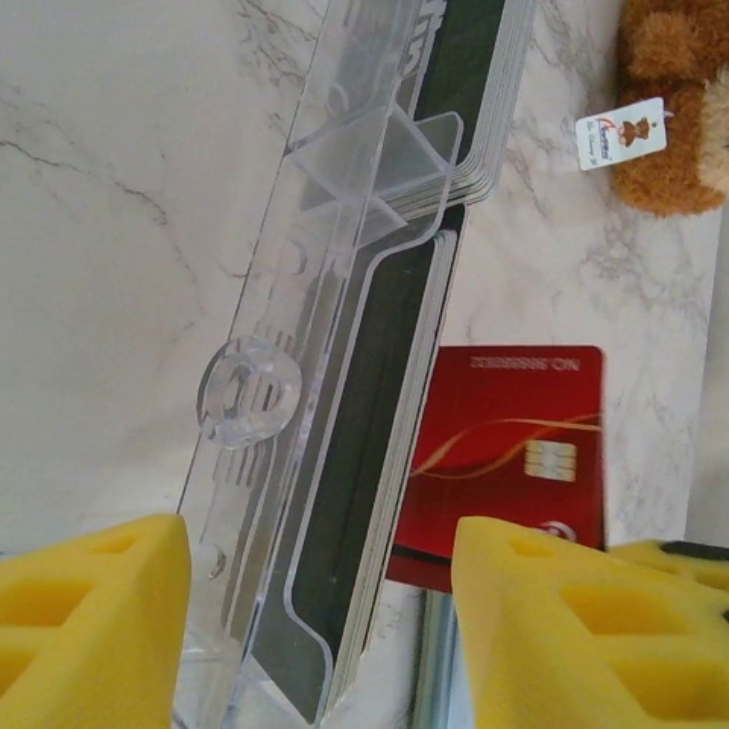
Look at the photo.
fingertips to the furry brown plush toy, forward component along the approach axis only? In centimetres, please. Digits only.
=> 35.2
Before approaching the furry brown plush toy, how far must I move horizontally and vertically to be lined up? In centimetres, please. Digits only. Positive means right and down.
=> (23.4, -5.9)
